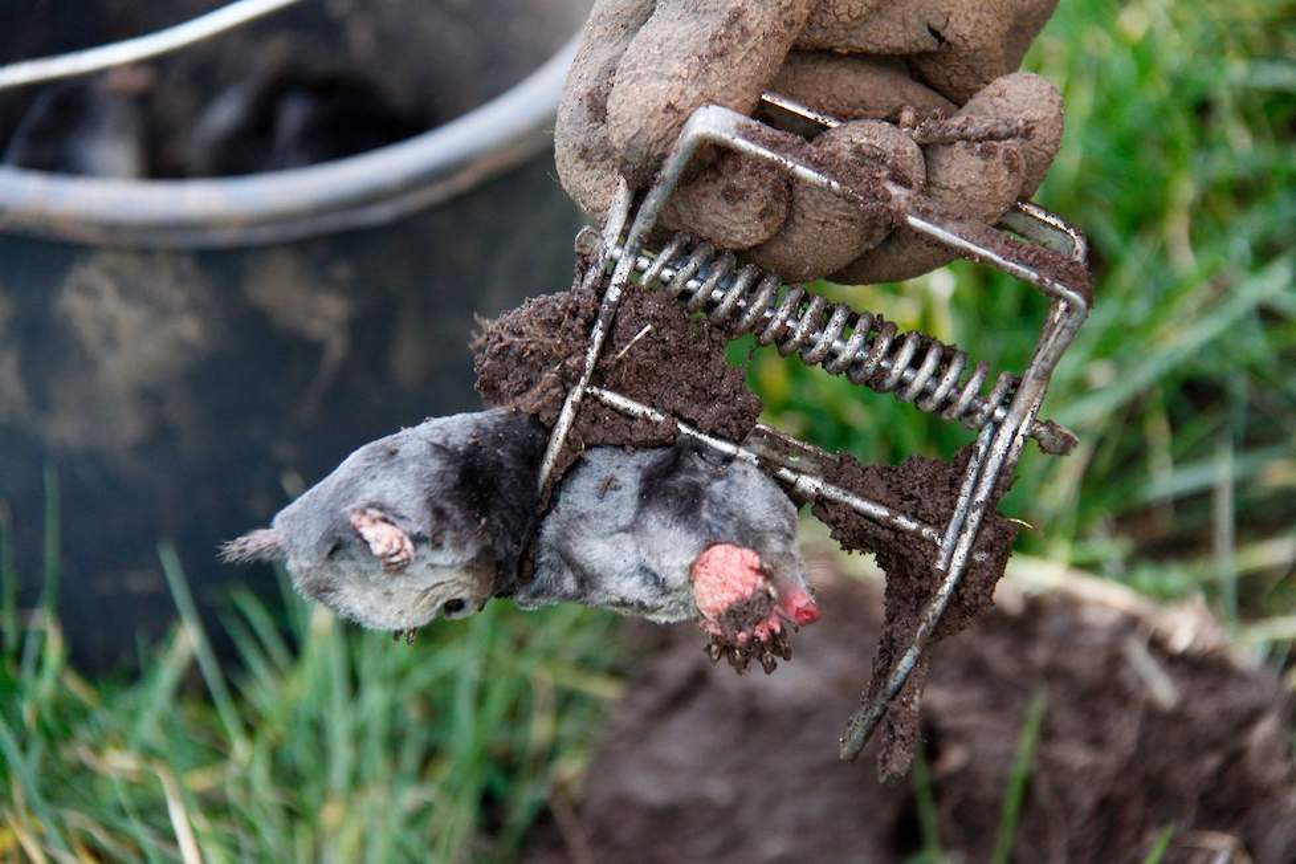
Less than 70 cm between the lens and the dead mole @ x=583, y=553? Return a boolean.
true

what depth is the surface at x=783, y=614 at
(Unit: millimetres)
418 mm

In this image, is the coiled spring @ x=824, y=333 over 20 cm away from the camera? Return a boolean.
true

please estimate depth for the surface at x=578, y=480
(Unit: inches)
17.3 in

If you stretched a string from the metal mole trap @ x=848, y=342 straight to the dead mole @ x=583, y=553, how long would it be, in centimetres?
7.2 cm

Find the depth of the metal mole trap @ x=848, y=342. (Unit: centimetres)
43.6 cm

